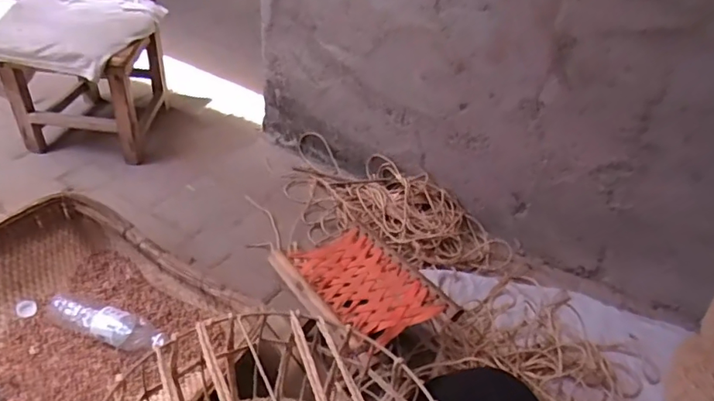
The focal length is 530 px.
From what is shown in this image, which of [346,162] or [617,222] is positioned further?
[346,162]

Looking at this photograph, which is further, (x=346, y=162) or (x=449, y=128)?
(x=346, y=162)

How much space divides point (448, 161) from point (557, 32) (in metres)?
0.412

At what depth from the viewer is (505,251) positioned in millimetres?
1331

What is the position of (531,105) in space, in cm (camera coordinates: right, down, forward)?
(38.2, -20.7, 116.1)

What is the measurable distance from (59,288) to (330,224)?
0.610m

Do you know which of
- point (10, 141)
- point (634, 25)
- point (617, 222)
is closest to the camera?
point (634, 25)

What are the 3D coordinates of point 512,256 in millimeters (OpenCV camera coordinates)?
(388, 140, 1327)

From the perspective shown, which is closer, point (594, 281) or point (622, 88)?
point (622, 88)

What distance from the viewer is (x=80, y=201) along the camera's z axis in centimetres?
110.2

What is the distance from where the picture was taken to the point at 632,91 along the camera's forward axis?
3.427 feet

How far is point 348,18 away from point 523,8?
1.358 ft

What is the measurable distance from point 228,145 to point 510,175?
0.830 m

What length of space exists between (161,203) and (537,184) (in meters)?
0.938

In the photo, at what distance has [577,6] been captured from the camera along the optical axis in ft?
3.324

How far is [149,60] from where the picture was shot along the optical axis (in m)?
1.590

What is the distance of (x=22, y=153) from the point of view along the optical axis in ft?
4.954

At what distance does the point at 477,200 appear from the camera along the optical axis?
1.379m

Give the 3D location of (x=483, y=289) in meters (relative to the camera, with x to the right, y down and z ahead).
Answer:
(0.293, 0.207, 1.230)

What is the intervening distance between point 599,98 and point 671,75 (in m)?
0.129

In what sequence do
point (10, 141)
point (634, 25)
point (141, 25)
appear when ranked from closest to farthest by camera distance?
point (634, 25) < point (141, 25) < point (10, 141)

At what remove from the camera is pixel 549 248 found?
52.82 inches

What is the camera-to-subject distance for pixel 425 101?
4.215 ft
